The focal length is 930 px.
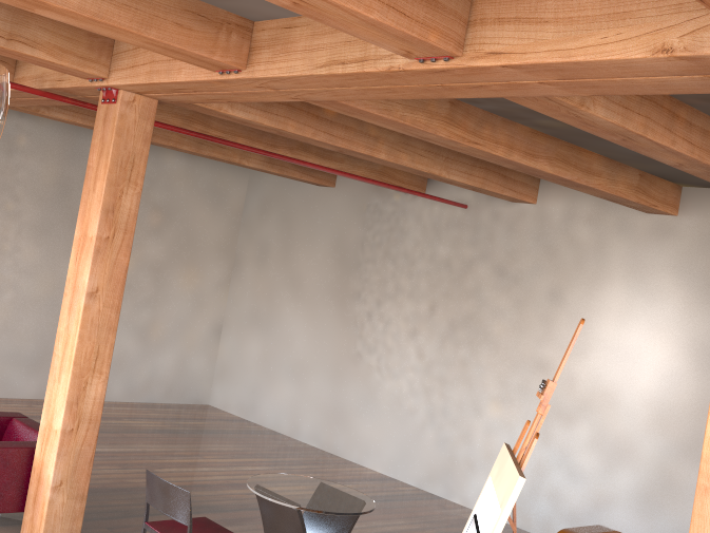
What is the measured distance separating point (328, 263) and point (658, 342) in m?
4.30

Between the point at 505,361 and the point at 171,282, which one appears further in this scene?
the point at 171,282

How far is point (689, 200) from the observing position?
8.41m

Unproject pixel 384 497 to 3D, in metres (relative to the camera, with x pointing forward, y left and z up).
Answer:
(9.39, -0.28, -2.28)

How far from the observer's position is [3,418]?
7.05m

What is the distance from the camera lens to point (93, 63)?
588cm

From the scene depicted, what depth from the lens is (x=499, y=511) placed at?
134 inches

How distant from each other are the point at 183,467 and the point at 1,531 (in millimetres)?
2850

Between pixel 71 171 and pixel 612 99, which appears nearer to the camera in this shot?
pixel 612 99

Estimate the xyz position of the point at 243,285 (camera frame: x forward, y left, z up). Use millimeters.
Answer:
(12579, 1513, -256)

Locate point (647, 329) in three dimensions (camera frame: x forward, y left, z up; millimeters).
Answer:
(8538, -2585, -556)

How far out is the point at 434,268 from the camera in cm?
1031

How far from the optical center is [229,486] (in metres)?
8.67

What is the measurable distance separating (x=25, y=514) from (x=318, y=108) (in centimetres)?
365

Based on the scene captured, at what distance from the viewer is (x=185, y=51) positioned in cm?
469

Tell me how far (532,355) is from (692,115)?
14.2ft

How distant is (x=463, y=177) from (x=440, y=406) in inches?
106

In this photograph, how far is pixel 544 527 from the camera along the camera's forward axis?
9011 millimetres

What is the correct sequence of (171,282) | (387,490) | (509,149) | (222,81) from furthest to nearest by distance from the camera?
(171,282)
(387,490)
(509,149)
(222,81)

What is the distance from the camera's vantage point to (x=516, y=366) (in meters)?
9.43

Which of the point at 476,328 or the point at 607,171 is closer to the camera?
the point at 607,171

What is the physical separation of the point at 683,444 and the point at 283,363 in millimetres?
5167

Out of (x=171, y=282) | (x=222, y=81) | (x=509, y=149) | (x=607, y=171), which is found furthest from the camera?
(x=171, y=282)
